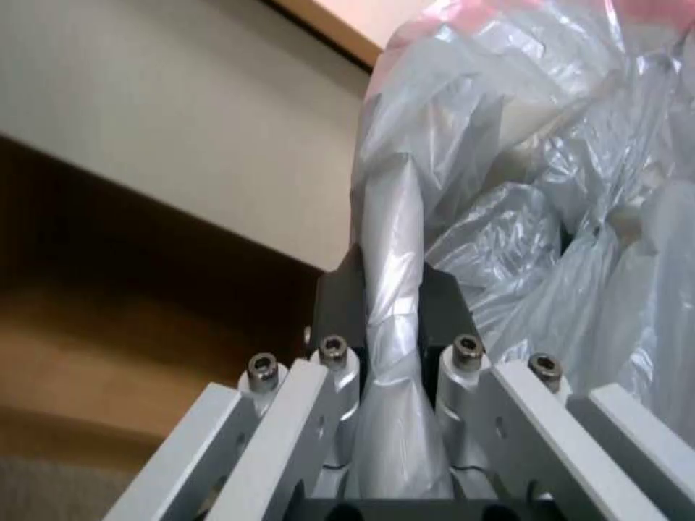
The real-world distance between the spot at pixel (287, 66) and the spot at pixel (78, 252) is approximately 463 mm.
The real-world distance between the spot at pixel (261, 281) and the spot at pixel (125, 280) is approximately 226 mm.
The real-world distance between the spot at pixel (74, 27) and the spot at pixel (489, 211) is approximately 292 mm.
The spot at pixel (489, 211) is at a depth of 167 mm.
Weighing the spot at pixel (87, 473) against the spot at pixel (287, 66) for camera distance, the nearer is the spot at pixel (287, 66).
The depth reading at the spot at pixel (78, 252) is 542 mm.
